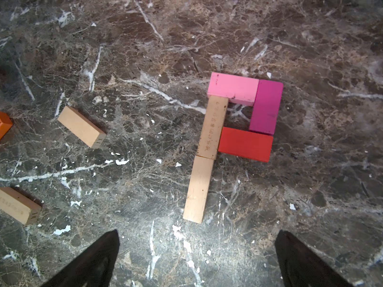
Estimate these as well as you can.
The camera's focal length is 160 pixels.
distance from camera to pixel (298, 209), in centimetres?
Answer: 18.7 centimetres
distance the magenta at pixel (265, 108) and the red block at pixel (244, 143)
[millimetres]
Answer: 46 millimetres
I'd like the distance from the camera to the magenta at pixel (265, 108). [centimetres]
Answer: 19.3 centimetres
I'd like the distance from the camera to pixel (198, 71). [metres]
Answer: 0.232 metres
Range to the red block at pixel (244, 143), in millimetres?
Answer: 193 millimetres
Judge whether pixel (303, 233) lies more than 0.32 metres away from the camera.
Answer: nope
